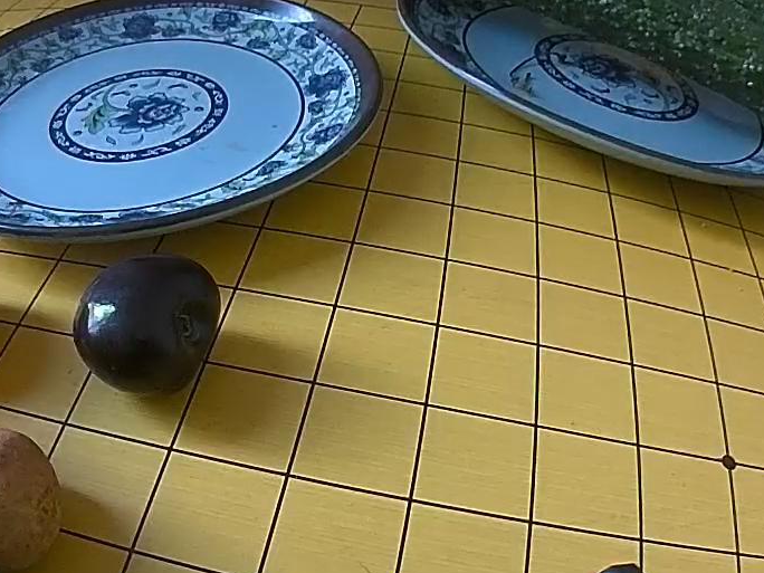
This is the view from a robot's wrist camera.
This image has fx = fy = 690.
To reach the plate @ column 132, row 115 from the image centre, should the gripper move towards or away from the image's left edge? towards
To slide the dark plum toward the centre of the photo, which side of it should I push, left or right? left
